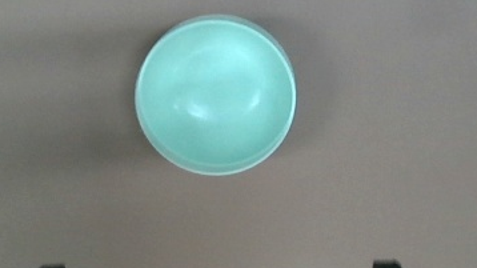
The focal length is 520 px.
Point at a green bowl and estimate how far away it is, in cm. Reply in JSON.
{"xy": [215, 83], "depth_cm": 46.5}
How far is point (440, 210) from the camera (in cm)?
50.5
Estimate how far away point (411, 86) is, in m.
0.48
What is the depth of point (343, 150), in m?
0.49
